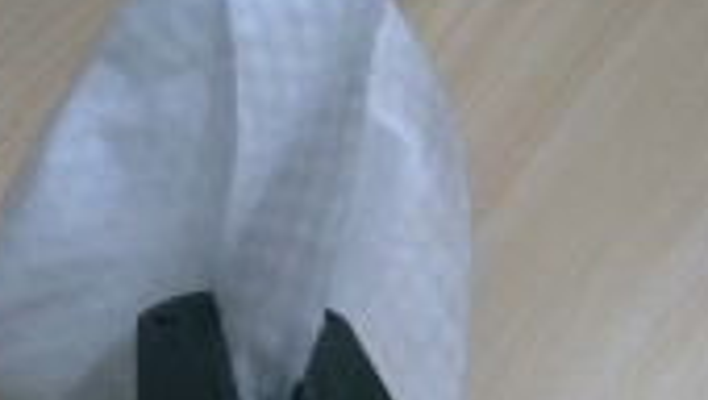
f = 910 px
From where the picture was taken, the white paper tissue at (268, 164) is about 9.4 cm away.
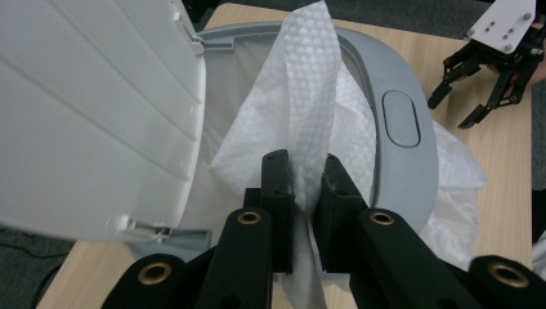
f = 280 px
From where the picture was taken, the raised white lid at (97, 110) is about 12.7 cm away.
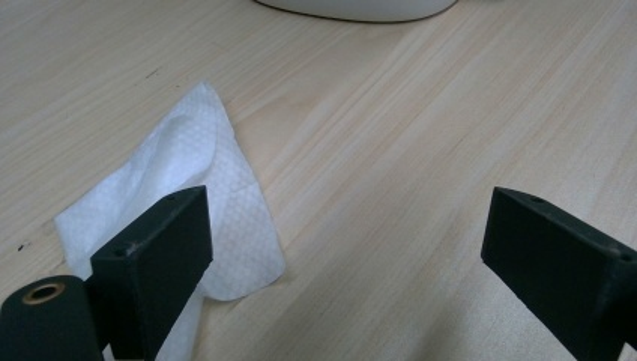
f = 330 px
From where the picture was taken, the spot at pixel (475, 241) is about 13.1 cm away.
